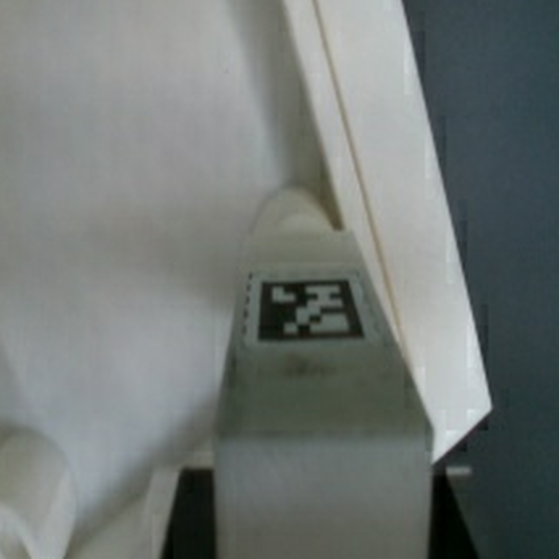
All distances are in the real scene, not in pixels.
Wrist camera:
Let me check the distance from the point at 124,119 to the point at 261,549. around 10.5 centimeters
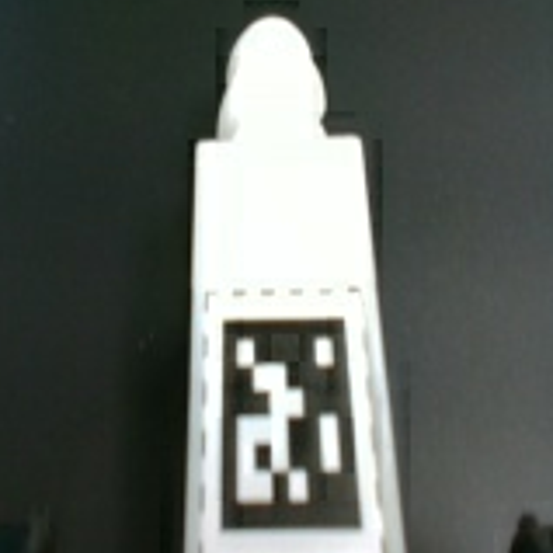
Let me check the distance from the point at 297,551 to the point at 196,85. around 9.1 centimeters
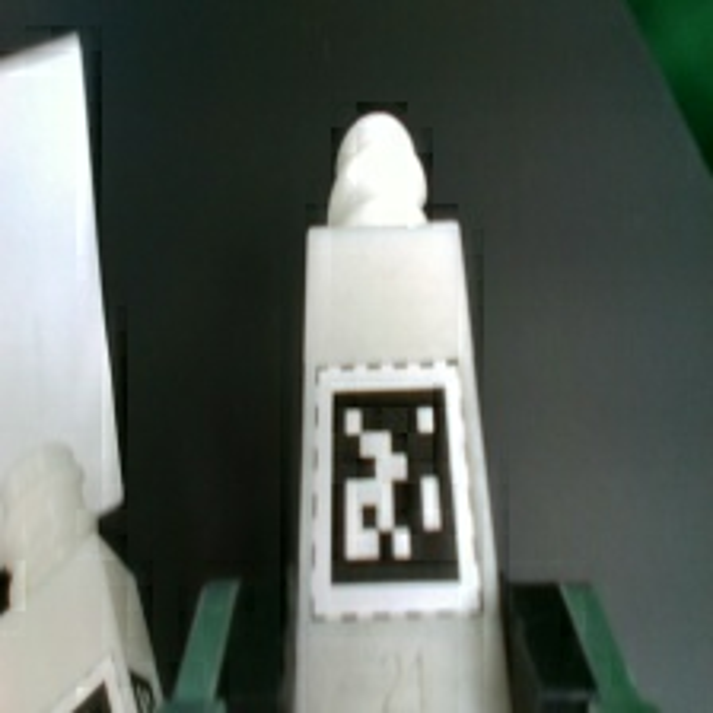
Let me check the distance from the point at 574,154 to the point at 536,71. around 2.9 centimeters
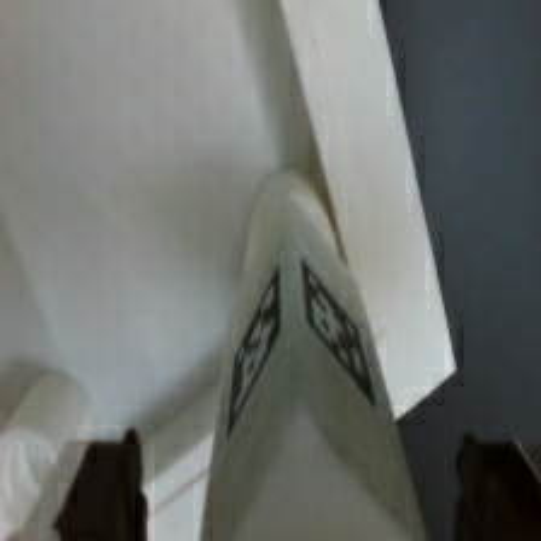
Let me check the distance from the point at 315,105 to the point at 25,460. around 13.8 centimeters
